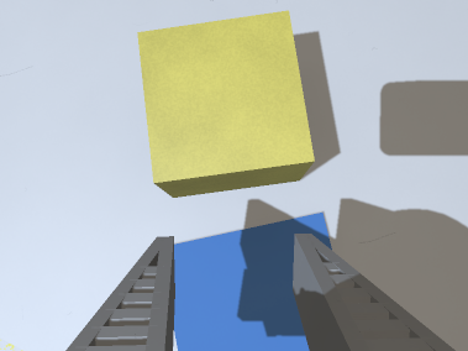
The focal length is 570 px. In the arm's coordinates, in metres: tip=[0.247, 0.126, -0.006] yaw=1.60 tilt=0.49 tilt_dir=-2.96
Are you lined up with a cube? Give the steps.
Cube: pixel (225, 105)
Spot straight below the gripper: (237, 259)
Offset right in the image ≈ -0.002 m
Offset up in the image ≈ 0.048 m
Image right, in the arm's axes = (cos(yaw), sin(yaw)) = (cos(1.60), sin(1.60)) = (-0.029, 1.000)
Image up, in the arm's axes = (-sin(yaw), cos(yaw)) = (-1.000, -0.029)
Move = offset right × image right + offset up × image up = -0.002 × (-0.029, 1.000) + 0.048 × (-1.000, -0.029) = (-0.048, -0.003) m
Target = tip + move = (0.247, 0.126) + (-0.048, -0.003) = (0.199, 0.123) m
Distance to move = √((-0.048)² + (-0.003)²) = 0.048 m
Lined up (within 0.02 m)? 0.048 ≥ 0.02, so no
